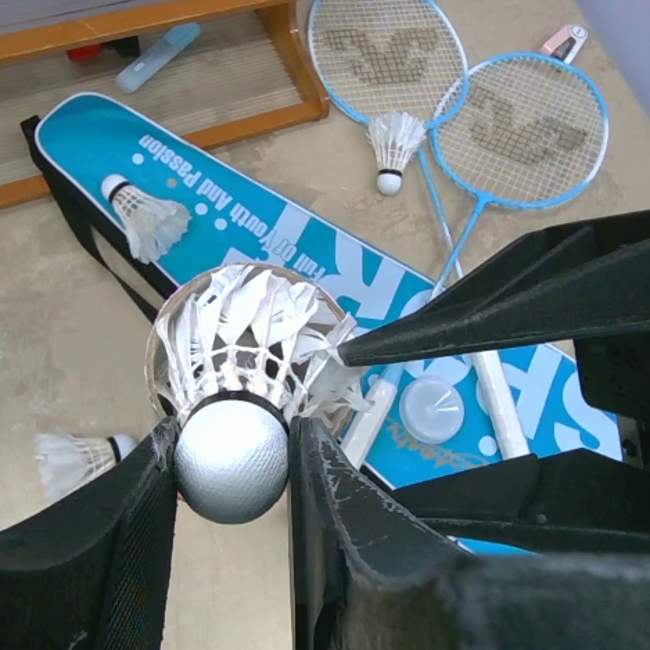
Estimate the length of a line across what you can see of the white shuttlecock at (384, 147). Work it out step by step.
Actual size ≈ 5.1 cm
Edge pixels: (370, 140), (409, 160)
Apparent size = √((409 - 370)² + (160 - 140)²) = 44 px
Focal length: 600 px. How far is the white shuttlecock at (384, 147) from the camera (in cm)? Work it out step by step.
Distance = focal length · actual size / apparent size = 600 · 5.1 / 44 = 69.5 cm
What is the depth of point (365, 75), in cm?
72.0
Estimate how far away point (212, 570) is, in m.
0.524
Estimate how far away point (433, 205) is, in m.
0.683
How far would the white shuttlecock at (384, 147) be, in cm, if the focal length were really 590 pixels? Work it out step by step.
Distance = focal length · actual size / apparent size = 590 · 5.1 / 44 = 68.4 cm
